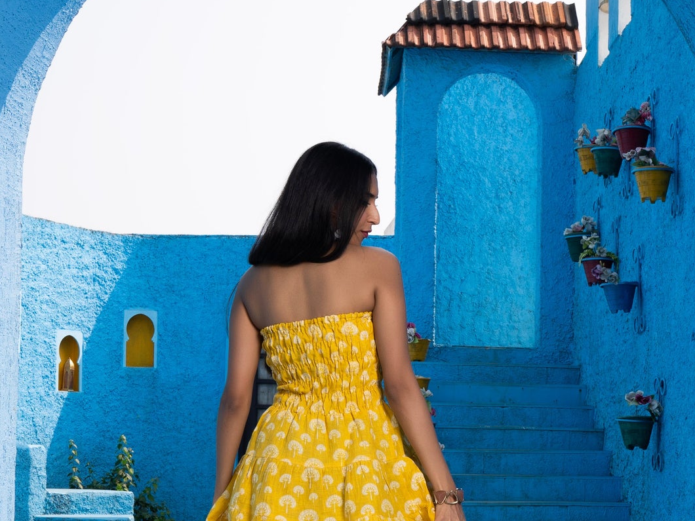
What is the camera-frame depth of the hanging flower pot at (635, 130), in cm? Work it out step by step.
Edges: (649, 102), (621, 155)
Physical size across the view ≈ 30.3 cm
Size in pixels = √((649 − 621)² + (155 − 102)²) = 60 px
Focal length ≈ 1150 px
Distance = focal length × physical size ÷ size in pixels = 1150 × 30.3 ÷ 60 = 580.8 cm
